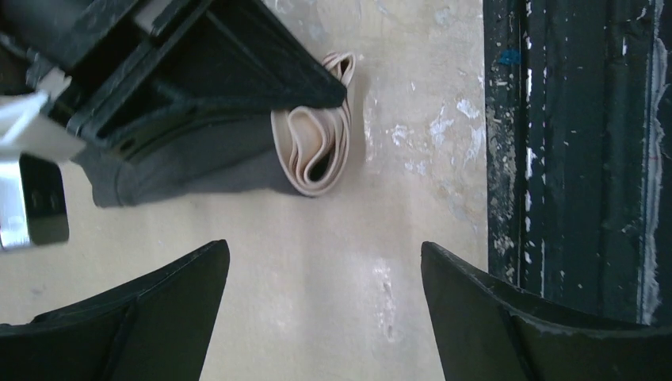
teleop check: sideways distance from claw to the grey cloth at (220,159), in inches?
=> 2.9 left
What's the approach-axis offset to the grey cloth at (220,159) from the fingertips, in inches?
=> 3.5
